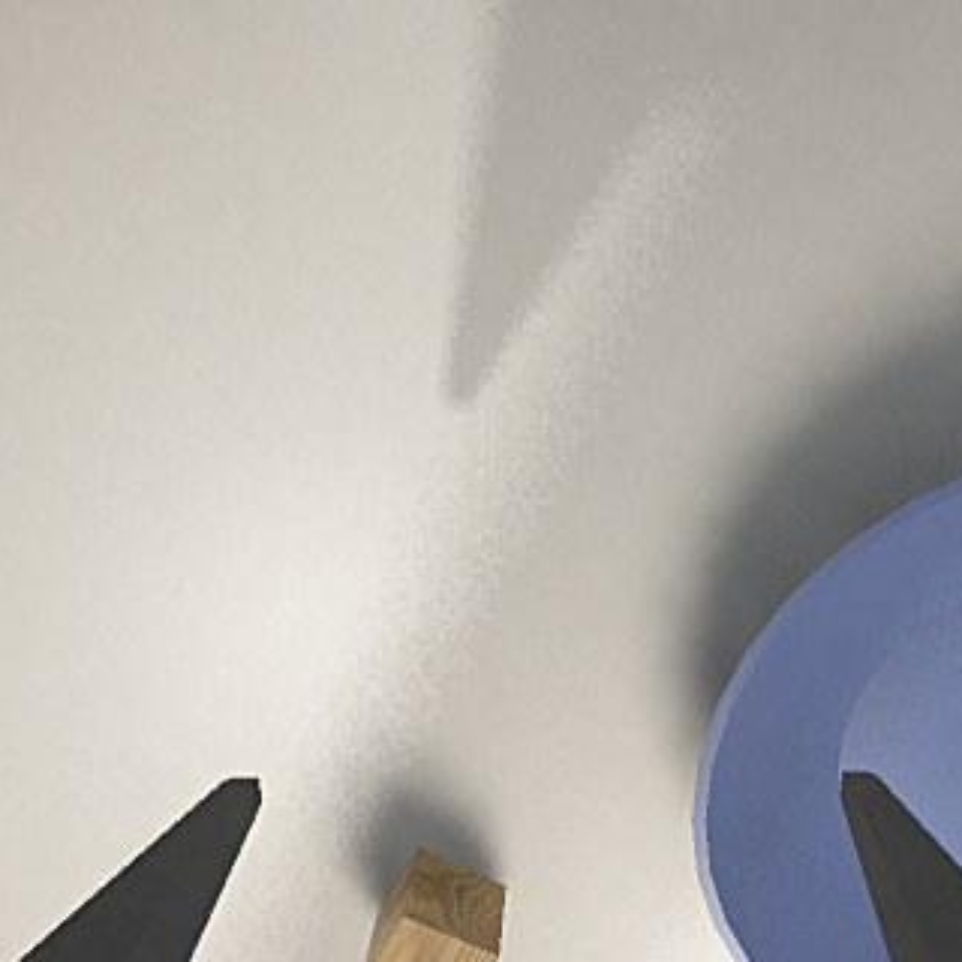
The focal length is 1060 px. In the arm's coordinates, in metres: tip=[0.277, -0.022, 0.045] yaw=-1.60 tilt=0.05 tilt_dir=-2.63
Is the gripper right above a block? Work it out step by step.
Block: at (434, 939)
Going straight down, the gripper lands at: (559, 573)
Error right in the image ≈ -0.031 m
Error up in the image ≈ -0.080 m
Image right, in the arm's axes = (cos(yaw), sin(yaw)) = (cos(-1.60), sin(-1.60)) = (-0.029, -1.000)
Image up, in the arm's axes = (-sin(yaw), cos(yaw)) = (1.000, -0.029)
Move = error right × image right + error up × image up = -0.031 × (-0.029, -1.000) + (-0.080) × (1.000, -0.029) = (-0.079, 0.033) m
New position = tip + move = (0.277, -0.022) + (-0.079, 0.033) = (0.198, 0.011) m
Distance to move = √((-0.079)² + 0.033²) = 0.086 m
Lined up (within 0.02 m)? 0.086 ≥ 0.02, so no
